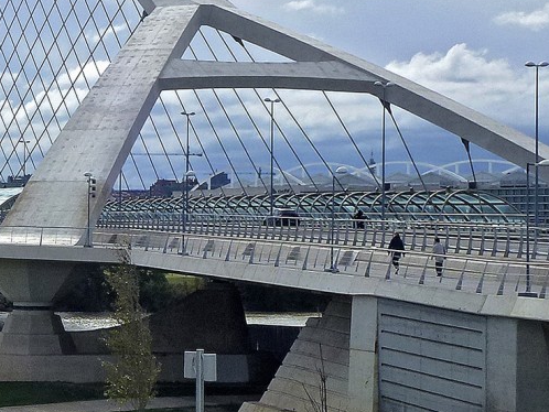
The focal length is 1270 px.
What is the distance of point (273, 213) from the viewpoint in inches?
2327

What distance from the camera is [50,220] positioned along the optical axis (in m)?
53.0

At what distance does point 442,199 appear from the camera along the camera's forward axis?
62.1 metres

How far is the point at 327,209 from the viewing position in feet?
211

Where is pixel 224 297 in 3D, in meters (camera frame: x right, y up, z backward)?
(-2.29, -4.18, -57.62)

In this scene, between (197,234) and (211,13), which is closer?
(197,234)

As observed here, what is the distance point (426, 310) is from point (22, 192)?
29784mm

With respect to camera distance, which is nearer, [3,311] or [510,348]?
[510,348]

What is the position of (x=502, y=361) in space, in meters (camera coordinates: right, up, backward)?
(4.86, -3.33, -27.32)

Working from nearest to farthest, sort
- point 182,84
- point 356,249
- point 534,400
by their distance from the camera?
point 534,400 < point 356,249 < point 182,84

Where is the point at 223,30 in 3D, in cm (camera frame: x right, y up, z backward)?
(-285, 977, -7006)

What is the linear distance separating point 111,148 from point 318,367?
73.8 ft

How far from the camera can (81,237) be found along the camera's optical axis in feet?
166

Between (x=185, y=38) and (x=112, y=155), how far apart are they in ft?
40.5

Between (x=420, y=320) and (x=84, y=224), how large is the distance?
24.5 m

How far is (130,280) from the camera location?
35986 millimetres

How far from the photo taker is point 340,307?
38525 millimetres

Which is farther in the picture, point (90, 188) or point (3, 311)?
point (3, 311)

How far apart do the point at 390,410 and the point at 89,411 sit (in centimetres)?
1335

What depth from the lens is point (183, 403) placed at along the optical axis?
148ft

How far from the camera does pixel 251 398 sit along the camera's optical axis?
47922mm

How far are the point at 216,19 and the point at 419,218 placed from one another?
21837 mm

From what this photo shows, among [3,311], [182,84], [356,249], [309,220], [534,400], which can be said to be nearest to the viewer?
[534,400]
